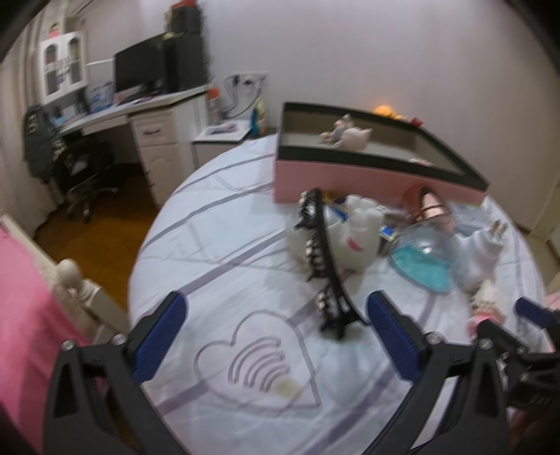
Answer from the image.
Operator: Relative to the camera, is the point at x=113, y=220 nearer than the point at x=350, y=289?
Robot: No.
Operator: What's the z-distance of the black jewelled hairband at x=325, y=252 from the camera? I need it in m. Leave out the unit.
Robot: 0.121
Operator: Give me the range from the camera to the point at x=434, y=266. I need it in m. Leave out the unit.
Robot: 0.150
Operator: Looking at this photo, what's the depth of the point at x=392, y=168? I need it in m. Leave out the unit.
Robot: 0.180
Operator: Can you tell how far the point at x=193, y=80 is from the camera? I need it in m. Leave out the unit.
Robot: 1.008
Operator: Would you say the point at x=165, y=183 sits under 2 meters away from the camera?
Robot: Yes.
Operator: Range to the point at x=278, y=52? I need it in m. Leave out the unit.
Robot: 1.003
